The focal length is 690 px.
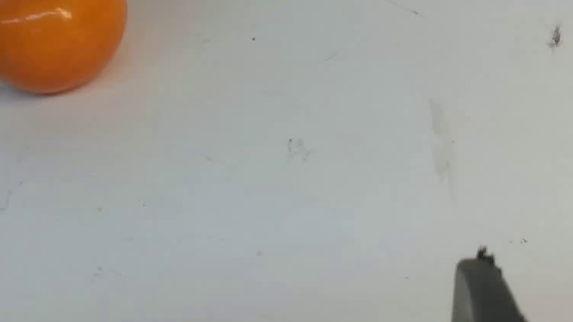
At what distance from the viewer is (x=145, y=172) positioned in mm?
309

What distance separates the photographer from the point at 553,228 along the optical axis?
0.27 metres

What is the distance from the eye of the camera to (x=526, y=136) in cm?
30.5

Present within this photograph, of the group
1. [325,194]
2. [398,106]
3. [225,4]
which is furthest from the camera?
[225,4]

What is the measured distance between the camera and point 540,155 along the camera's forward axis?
297 millimetres

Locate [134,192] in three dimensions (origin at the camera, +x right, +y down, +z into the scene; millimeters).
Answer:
(-66, 13, 301)

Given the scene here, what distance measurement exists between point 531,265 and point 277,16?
0.658 ft

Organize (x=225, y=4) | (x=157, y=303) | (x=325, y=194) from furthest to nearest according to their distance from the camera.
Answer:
(x=225, y=4) → (x=325, y=194) → (x=157, y=303)

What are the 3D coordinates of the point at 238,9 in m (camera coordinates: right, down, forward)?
(-0.028, -0.087, 0.397)

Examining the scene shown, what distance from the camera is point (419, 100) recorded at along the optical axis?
1.076ft

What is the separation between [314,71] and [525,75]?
0.334ft

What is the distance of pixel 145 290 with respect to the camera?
264 mm

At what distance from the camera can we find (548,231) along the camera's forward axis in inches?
10.60

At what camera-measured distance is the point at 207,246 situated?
0.28 meters

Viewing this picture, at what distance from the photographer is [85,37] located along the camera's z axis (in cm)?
32.6

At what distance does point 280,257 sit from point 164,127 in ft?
0.32

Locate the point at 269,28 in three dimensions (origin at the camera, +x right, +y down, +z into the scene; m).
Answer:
(-0.009, -0.073, 0.380)

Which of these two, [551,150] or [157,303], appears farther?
[551,150]

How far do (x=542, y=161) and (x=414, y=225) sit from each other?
0.07 metres

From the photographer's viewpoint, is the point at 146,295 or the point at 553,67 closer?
the point at 146,295

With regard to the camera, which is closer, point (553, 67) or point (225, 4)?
point (553, 67)

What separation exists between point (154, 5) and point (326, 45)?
11.1 centimetres

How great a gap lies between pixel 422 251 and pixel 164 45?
0.19 metres
